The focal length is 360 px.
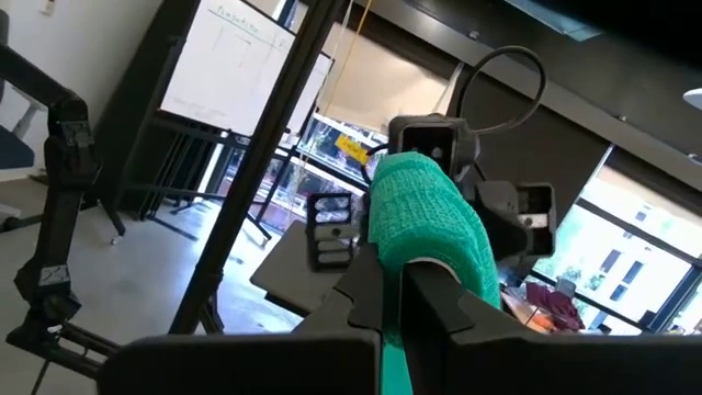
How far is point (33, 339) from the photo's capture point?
0.649m

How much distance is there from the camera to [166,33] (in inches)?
95.62

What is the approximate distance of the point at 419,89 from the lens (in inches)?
128.99

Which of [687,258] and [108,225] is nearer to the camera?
[108,225]

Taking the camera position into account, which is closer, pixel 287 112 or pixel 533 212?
pixel 533 212

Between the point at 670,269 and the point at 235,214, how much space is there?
13.887 ft

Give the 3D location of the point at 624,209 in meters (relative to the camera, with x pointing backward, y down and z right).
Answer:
(-3.312, 0.099, 2.531)

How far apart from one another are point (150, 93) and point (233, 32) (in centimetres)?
72.2

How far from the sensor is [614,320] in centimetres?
340.5

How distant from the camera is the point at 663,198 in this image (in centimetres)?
325.7

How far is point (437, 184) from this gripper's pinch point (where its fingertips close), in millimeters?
27

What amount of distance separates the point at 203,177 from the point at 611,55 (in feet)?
12.381

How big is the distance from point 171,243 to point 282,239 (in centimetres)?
169.3

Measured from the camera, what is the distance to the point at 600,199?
3325 millimetres

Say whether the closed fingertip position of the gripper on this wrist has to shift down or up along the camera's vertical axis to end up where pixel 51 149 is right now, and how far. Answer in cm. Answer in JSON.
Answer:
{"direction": "up", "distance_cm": 9.4}

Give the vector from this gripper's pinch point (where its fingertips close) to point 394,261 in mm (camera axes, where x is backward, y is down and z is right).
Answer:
(19, -2, -1)

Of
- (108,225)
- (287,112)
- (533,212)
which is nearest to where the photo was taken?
(533,212)

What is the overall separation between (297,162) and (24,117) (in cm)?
197.5

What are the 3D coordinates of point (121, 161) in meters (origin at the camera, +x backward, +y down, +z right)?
(-2.461, -0.258, -1.663)

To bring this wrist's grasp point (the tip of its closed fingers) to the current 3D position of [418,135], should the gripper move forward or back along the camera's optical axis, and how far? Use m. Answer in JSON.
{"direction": "forward", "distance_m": 0.158}

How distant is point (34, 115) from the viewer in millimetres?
1964

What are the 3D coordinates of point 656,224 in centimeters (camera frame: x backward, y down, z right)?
(-329.2, 24.3, 281.7)

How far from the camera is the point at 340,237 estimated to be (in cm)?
23.8

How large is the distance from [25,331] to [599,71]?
398.2 centimetres

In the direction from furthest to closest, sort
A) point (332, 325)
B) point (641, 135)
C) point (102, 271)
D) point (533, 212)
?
point (641, 135) → point (102, 271) → point (533, 212) → point (332, 325)

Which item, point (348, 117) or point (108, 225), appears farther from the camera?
point (348, 117)

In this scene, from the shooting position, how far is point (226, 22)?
245.9cm
